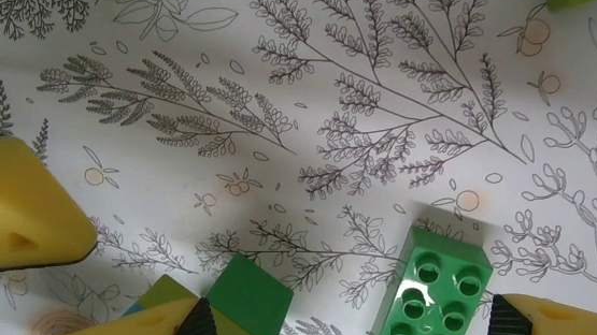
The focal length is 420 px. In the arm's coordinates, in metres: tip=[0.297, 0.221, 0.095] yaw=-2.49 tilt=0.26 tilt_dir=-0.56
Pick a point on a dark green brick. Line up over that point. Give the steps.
Dark green brick: pixel (428, 320)
Where the gripper would land: (367, 203)
Gap right in the picture ≈ 0.025 m
Gap up in the picture ≈ -0.042 m
Picture right, in the arm's axes = (cos(yaw), sin(yaw)) = (cos(-2.49), sin(-2.49)) = (-0.795, -0.606)
Picture up, in the arm's axes = (-sin(yaw), cos(yaw)) = (0.606, -0.795)
Move = gap right × picture right + gap up × picture up = 0.025 × (-0.795, -0.606) + (-0.042) × (0.606, -0.795) = (-0.045, 0.018) m
New position = tip + move = (0.297, 0.221) + (-0.045, 0.018) = (0.252, 0.239) m
Length of the move = √((-0.045)² + 0.018²) = 0.048 m
Lined up before the move (within 0.02 m)? 0.048 ≥ 0.02, so no
